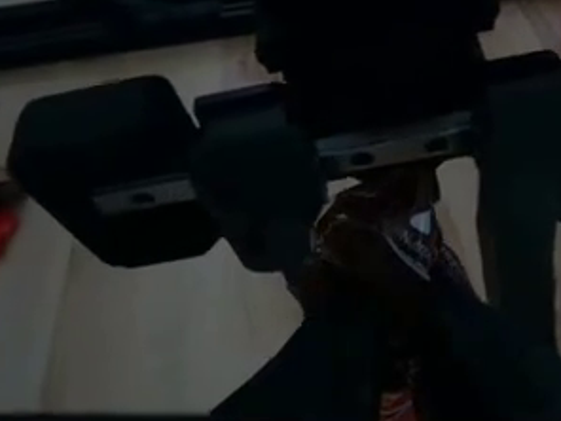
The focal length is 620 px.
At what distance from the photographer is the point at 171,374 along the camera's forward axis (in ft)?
1.054

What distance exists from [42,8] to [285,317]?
378mm

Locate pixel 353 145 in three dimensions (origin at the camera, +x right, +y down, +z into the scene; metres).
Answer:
(0.019, -0.017, 0.157)

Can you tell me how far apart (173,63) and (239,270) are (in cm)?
22.8

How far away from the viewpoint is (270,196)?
14.3 centimetres

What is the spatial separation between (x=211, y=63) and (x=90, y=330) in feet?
0.817

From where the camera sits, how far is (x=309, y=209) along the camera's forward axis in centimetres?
14.4

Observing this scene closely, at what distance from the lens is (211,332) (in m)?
0.334

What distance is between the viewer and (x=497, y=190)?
133 mm

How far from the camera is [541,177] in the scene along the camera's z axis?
132mm

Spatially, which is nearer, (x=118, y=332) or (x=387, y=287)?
(x=387, y=287)

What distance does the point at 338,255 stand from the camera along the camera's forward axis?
0.332 feet

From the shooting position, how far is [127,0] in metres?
0.518

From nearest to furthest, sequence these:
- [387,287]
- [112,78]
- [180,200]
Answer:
[387,287], [180,200], [112,78]

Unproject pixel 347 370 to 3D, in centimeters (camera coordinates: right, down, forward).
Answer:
(0.8, 1.8, 6.8)

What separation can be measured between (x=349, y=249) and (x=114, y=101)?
8.0 cm

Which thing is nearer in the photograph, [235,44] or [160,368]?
[160,368]

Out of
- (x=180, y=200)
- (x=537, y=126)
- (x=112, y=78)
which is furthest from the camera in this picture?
(x=112, y=78)

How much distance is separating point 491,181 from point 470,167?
0.872 ft

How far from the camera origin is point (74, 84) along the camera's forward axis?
1.675 feet

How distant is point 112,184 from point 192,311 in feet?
0.637

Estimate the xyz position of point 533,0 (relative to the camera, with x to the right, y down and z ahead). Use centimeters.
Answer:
(21.9, -18.1, 50.8)
